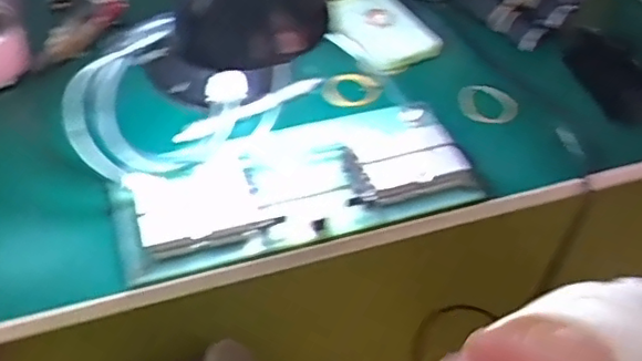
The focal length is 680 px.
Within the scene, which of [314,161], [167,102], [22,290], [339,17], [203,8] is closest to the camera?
[203,8]

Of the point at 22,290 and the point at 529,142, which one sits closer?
the point at 22,290

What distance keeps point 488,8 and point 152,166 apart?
39.0 centimetres

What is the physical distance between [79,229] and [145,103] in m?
0.145

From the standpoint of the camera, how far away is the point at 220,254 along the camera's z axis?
50.2cm

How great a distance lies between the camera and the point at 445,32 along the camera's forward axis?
686 millimetres

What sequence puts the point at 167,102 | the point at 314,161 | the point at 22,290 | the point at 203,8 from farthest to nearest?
the point at 167,102, the point at 314,161, the point at 22,290, the point at 203,8

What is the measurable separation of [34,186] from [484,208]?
0.374m

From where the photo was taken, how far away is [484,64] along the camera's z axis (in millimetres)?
662

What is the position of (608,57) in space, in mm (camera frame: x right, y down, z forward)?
(291, -125, 688)

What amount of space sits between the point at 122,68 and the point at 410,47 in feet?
0.931

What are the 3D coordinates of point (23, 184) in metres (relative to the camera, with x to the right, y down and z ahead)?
(-0.251, 0.003, 0.574)

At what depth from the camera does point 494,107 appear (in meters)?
0.633

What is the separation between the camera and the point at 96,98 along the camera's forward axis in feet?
1.707

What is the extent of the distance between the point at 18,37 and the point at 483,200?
0.431 metres

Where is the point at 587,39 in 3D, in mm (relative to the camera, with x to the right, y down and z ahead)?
(267, -142, 682)

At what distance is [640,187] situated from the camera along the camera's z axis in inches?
23.75

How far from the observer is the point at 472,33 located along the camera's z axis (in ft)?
2.282

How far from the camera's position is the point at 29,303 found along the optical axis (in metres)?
0.503

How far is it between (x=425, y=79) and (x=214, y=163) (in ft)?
0.738

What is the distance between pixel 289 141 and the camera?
0.577 metres

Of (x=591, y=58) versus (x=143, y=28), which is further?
(x=591, y=58)
